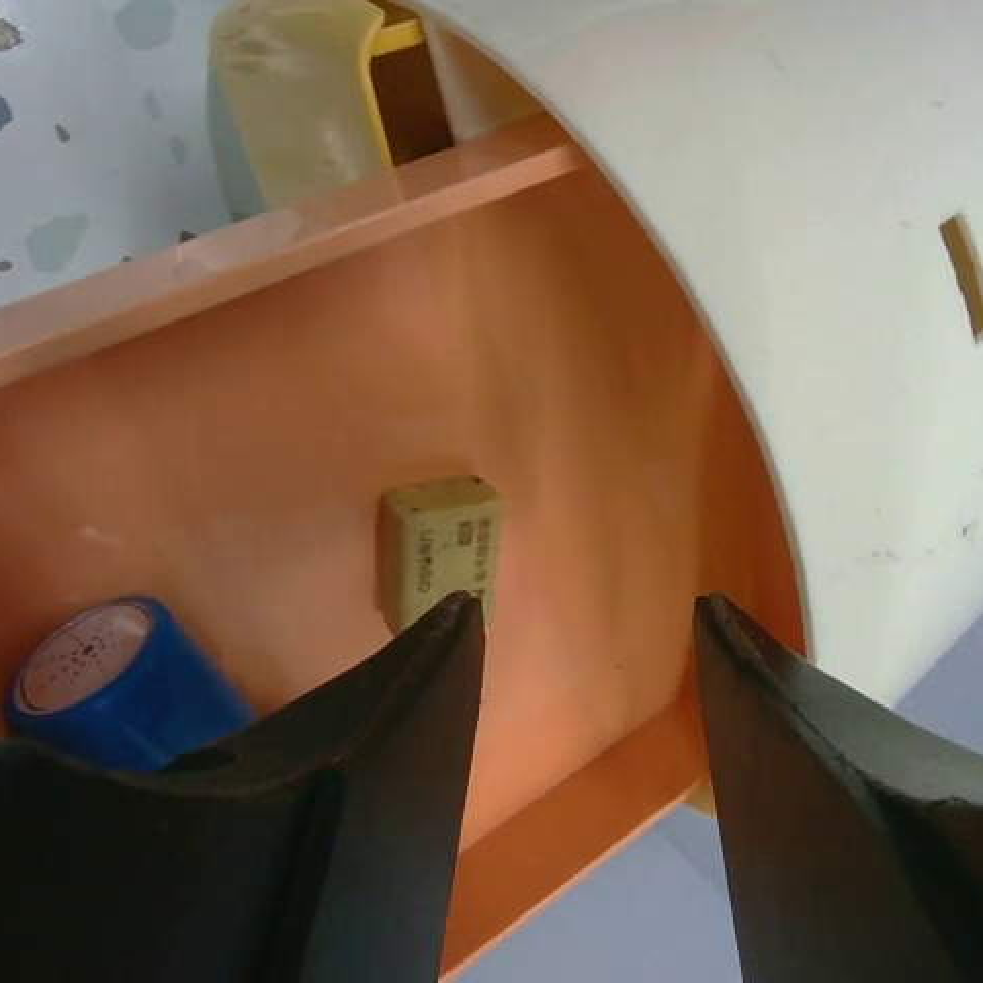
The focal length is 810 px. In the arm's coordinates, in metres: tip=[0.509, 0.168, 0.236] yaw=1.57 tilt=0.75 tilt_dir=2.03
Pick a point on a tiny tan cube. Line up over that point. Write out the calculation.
Tiny tan cube: at (439, 527)
Spot straight below the gripper: (495, 530)
Gap right in the image ≈ -0.012 m
Gap up in the image ≈ 0.005 m
Image right, in the arm's axes = (cos(yaw), sin(yaw)) = (cos(1.57), sin(1.57)) = (0.001, 1.000)
Image up, in the arm's axes = (-sin(yaw), cos(yaw)) = (-1.000, 0.001)
Move = gap right · image right + gap up · image up = -0.012 · (0.001, 1.000) + 0.005 · (-1.000, 0.001) = (-0.005, -0.012) m
Target = tip + move = (0.509, 0.168) + (-0.005, -0.012) = (0.504, 0.156) m
Length of the move = √((-0.005)² + (-0.012)²) = 0.013 m
Lined up already (within 0.02 m)? 0.013 < 0.02, so yes
